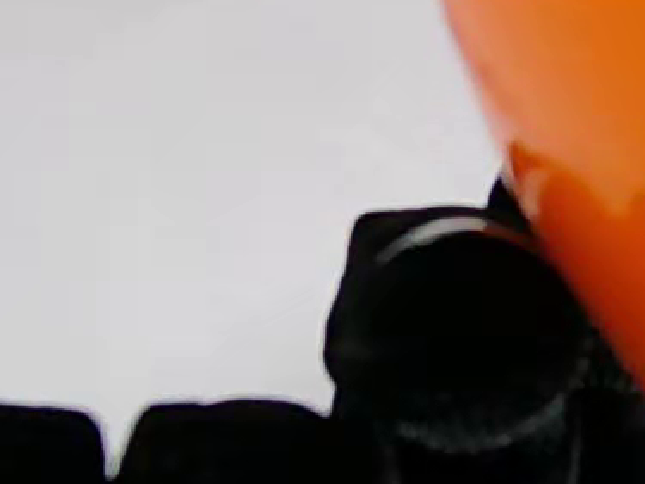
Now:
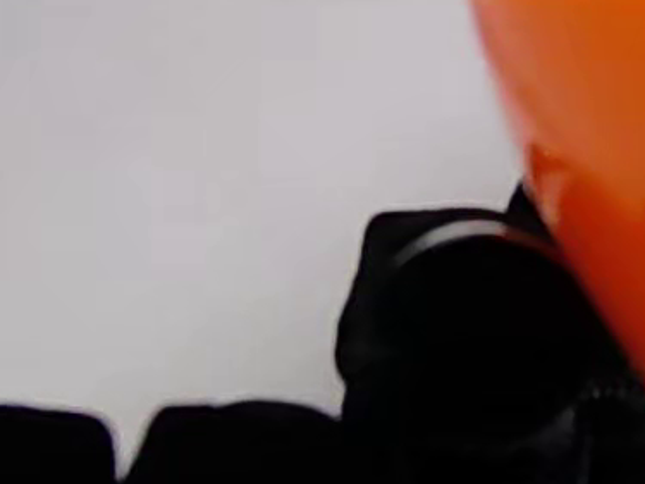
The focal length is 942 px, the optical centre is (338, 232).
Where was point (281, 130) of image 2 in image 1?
[139, 297]
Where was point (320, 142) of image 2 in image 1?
[181, 317]
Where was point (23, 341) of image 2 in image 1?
out of view
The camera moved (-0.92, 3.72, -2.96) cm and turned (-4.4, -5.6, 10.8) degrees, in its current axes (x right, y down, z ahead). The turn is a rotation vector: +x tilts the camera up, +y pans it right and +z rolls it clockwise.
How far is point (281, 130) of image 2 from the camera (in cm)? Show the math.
Same point in image 1: (139, 297)
Lens distortion: small
Without the rotation = (139, 297) rotated by (4.4, 5.6, -10.8) degrees = (242, 251)
Disparity in y = 251 - 130 = 121 px
Pixels from centre = 251 - 232 = 19 px
Depth = (focal length × move down - pixels from centre × move ahead) / disparity = (942 × 3.72 - 19 × (-2.96)) / 121 = (3504.24 - (-56.24)) / 121 = 3560.48 / 121 = 29.4 cm
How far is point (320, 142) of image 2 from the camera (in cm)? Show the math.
Same point in image 1: (181, 317)
Lens distortion: small
Without the rotation = (181, 317) rotated by (4.4, 5.6, -10.8) degrees = (286, 263)
Disparity in y = 263 - 142 = 121 px
Pixels from centre = 263 - 232 = 31 px
Depth = (focal length × move down - pixels from centre × move ahead) / disparity = (942 × 3.72 - 31 × (-2.96)) / 121 = (3504.24 - (-91.76)) / 121 = 3596 / 121 = 29.7 cm
